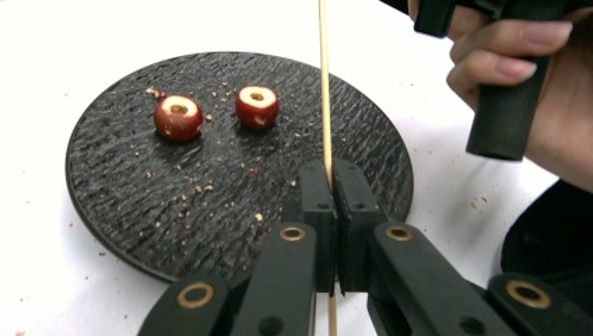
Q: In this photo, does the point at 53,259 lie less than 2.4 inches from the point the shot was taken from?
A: no
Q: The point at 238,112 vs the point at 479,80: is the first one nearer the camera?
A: no
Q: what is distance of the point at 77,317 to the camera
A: Close to 5.1 inches.
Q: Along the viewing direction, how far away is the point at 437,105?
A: It's about 12.2 inches away.
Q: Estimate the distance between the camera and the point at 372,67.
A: I'd estimate 13.4 inches.
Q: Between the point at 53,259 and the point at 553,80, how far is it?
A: It comes to 9.8 inches.
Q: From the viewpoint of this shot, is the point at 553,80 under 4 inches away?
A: no
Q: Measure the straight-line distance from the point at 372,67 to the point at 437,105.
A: Estimated: 3.2 inches.
